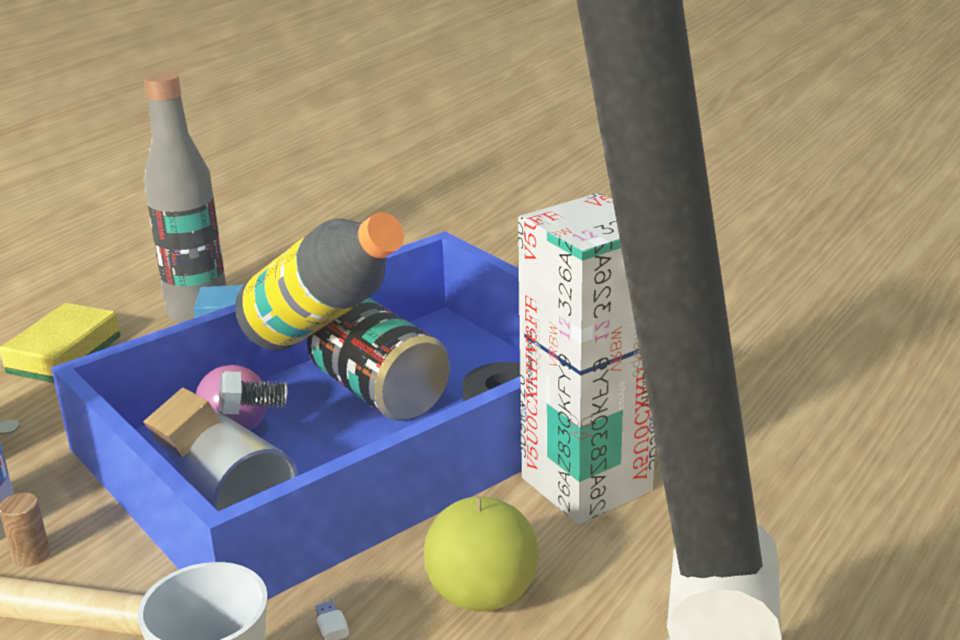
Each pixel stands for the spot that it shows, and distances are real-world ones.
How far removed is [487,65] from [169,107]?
0.875 metres

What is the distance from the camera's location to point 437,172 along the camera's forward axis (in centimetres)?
146.8

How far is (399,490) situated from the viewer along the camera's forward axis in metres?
0.839

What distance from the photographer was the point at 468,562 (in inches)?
29.27

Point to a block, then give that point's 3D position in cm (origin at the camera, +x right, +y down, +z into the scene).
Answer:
(181, 421), at (-21.0, 7.1, 84.7)

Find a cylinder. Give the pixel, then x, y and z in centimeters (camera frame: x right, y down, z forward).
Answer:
[25, 529], at (-30.9, 14.3, 81.9)

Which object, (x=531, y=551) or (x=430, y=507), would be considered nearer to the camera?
(x=531, y=551)

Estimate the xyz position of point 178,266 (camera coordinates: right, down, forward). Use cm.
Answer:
(-27.9, -4.9, 111.3)

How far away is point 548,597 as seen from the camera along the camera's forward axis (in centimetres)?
79.1

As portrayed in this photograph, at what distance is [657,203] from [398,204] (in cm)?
87.1

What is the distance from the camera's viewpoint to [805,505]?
34.22 inches

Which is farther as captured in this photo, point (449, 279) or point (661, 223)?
point (449, 279)

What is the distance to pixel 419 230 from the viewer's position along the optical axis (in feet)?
4.321

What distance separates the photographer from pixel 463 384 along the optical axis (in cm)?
98.8

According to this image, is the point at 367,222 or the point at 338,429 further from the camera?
the point at 338,429

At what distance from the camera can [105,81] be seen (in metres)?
1.843

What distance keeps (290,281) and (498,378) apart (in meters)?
0.202

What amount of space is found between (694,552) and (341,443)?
0.396 metres

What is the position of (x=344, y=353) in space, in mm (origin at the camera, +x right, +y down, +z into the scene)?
(-109, 27, 970)
